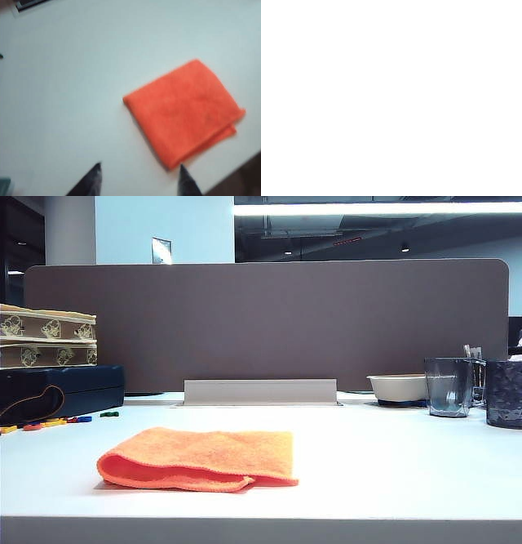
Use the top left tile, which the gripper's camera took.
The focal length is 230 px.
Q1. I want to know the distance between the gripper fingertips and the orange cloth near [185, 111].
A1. 284 mm.

